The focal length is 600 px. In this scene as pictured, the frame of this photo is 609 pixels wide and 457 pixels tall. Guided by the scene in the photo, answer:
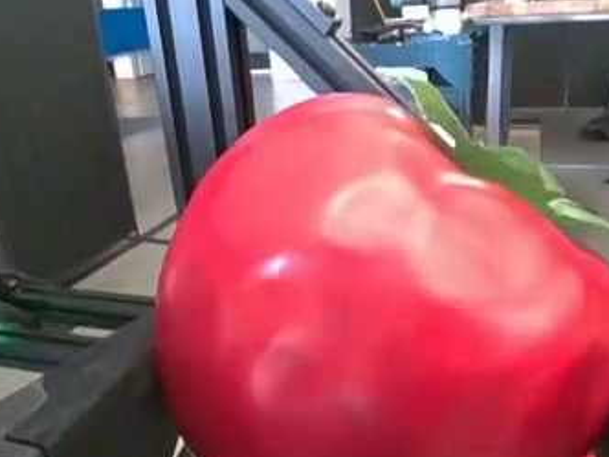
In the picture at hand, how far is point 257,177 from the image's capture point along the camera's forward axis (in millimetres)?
82

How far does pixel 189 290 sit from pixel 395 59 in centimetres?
230.2

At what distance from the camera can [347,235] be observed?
7.3 centimetres

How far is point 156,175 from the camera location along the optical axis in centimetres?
355.8

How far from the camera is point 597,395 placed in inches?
2.99

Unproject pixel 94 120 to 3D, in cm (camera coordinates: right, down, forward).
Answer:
(-93.7, -48.4, 270.1)

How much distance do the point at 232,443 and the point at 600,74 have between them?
3.473 m

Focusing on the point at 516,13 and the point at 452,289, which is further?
the point at 516,13

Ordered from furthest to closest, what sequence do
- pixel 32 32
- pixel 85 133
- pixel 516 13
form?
pixel 85 133
pixel 32 32
pixel 516 13

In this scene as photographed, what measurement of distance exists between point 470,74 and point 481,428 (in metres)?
2.236

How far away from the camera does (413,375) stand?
0.229 feet

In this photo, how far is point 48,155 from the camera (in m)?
2.426

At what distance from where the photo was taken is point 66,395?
7.1cm

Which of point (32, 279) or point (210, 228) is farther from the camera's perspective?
point (32, 279)

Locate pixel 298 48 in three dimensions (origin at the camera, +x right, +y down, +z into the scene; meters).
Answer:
(-0.002, -0.075, 0.250)

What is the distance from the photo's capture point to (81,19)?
261.1 centimetres
